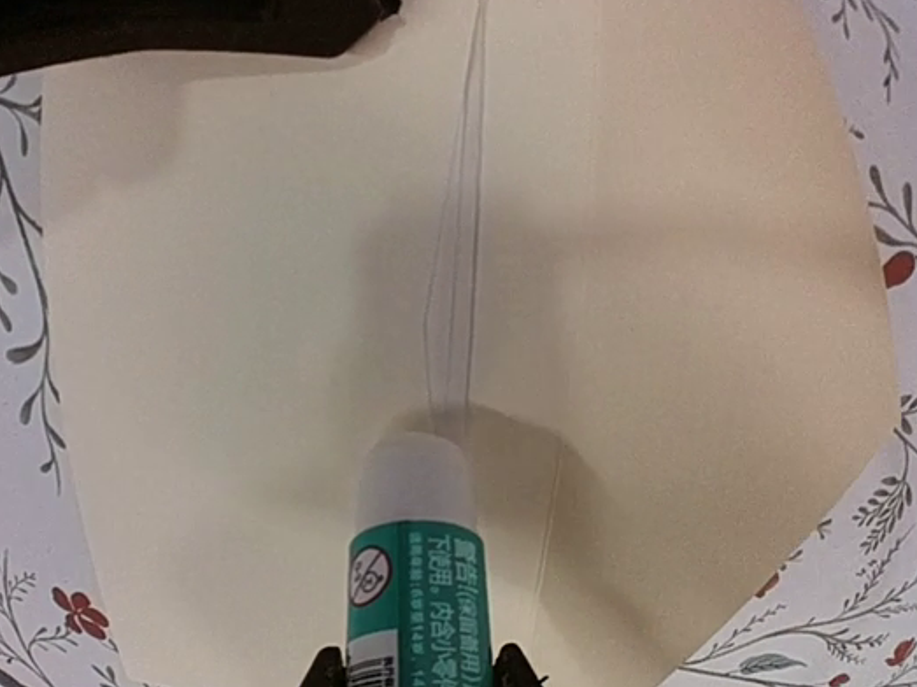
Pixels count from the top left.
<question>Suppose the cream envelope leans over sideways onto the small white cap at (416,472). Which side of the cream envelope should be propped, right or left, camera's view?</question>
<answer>left</answer>
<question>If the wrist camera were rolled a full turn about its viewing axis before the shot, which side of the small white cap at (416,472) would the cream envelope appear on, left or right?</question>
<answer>right</answer>
